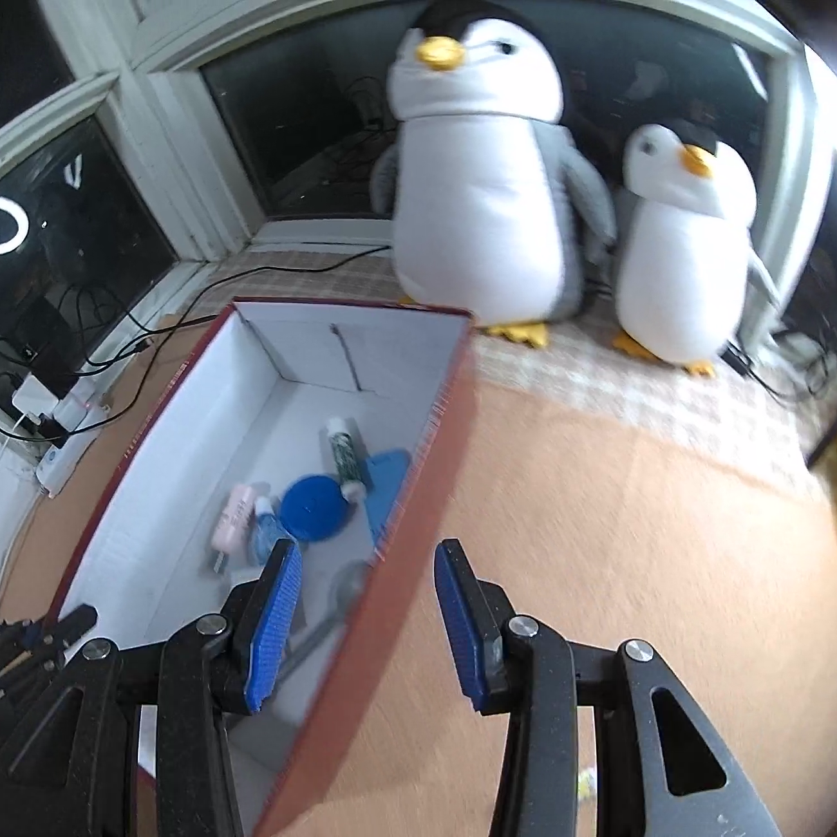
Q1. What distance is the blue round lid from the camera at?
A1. It's roughly 27.5 centimetres from the lens.

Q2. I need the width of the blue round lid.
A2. My estimate is 4.8 centimetres.

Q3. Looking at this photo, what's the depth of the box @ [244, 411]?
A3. Around 33.4 centimetres.

